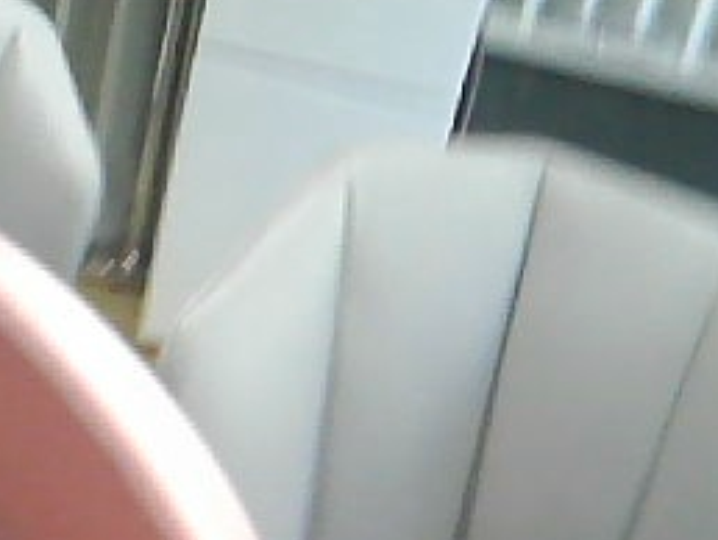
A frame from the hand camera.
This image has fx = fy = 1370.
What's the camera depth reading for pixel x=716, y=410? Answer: 97.2 cm.
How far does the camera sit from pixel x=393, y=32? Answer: 296.4 cm.
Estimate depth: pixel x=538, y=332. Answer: 103.9 cm.
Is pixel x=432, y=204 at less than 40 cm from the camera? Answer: No.
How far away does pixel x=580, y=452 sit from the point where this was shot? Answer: 101.7 cm.
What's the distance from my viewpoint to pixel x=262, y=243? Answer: 99.5 cm.
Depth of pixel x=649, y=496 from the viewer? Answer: 99.5 cm.
